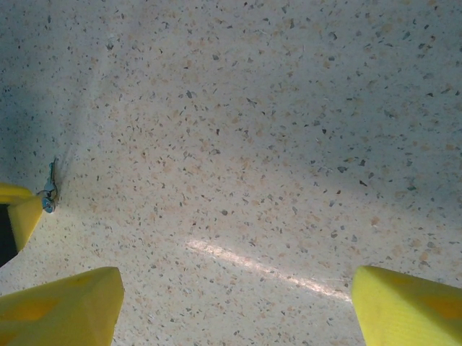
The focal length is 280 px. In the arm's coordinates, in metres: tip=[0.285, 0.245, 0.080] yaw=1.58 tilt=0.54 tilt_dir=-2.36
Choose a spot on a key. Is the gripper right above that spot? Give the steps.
Key: at (49, 189)
Going straight down, the gripper lands at: (284, 228)
Error right in the picture ≈ -0.193 m
Error up in the picture ≈ 0.015 m
Picture right, in the arm's axes = (cos(yaw), sin(yaw)) = (cos(1.58), sin(1.58)) = (-0.009, 1.000)
Picture up, in the arm's axes = (-sin(yaw), cos(yaw)) = (-1.000, -0.009)
Move = error right * picture right + error up * picture up = -0.193 * (-0.009, 1.000) + 0.015 * (-1.000, -0.009) = (-0.013, -0.193) m
Target = tip + move = (0.285, 0.245) + (-0.013, -0.193) = (0.272, 0.052) m
Distance to move = sqrt((-0.013)^2 + (-0.193)^2) = 0.193 m
Lined up (within 0.02 m)? 0.193 >= 0.02, so no
